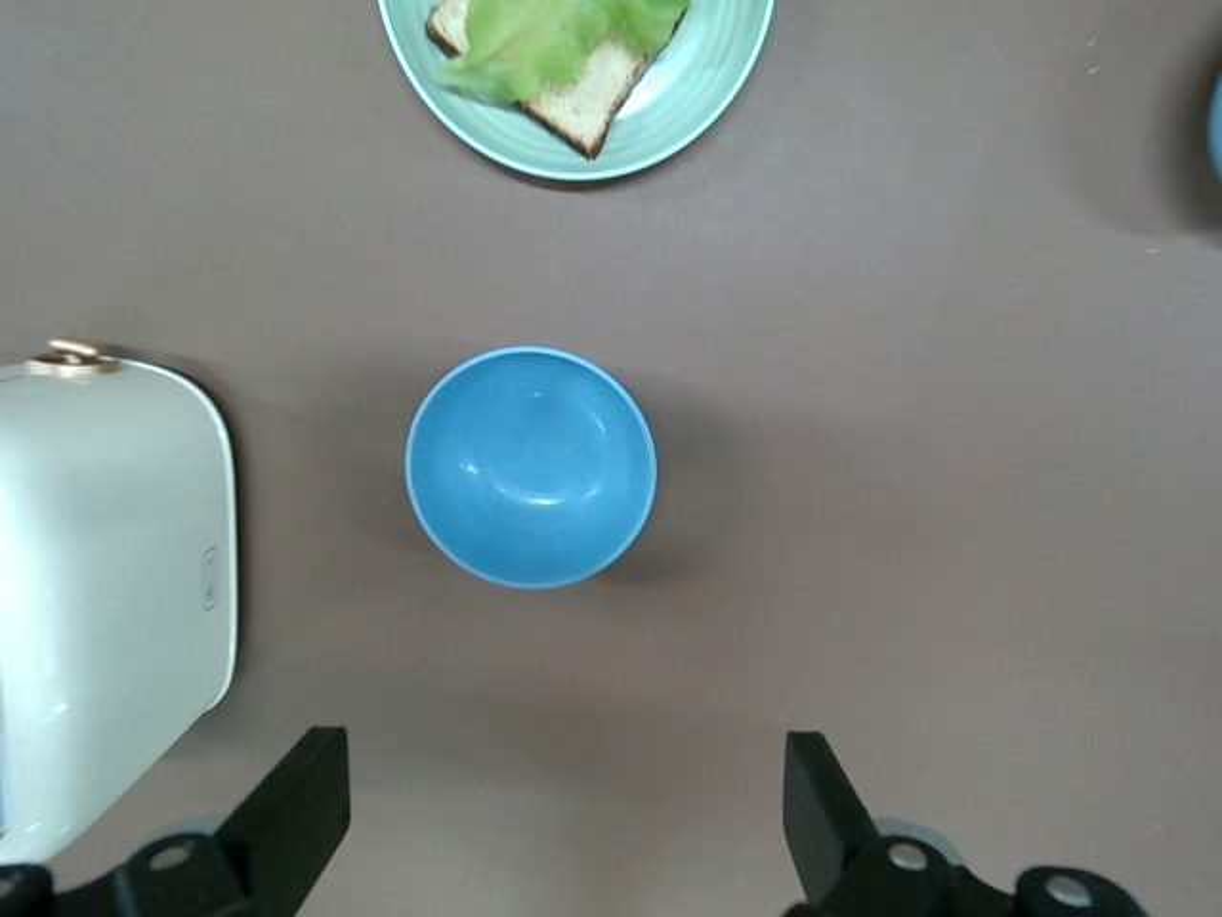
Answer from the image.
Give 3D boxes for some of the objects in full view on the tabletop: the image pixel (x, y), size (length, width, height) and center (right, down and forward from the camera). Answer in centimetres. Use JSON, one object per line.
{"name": "blue bowl", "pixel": [526, 467], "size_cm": [13.3, 12.9, 5.1], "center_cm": [-4.3, 0.2, 42.7]}

